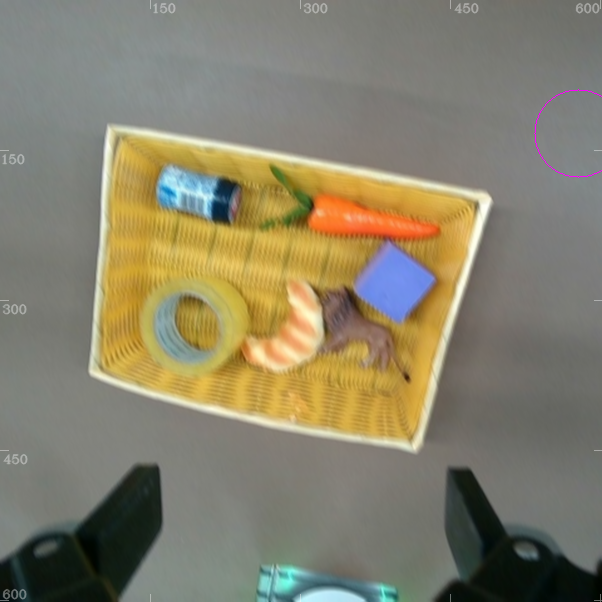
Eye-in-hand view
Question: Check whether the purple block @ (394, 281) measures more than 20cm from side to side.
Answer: nope

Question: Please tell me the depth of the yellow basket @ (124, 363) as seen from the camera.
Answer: about 57.7cm

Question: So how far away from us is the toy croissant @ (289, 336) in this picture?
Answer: about 56.3cm

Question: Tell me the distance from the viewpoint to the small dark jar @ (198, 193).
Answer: about 50.6cm

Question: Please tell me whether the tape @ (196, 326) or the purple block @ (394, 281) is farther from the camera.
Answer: the tape

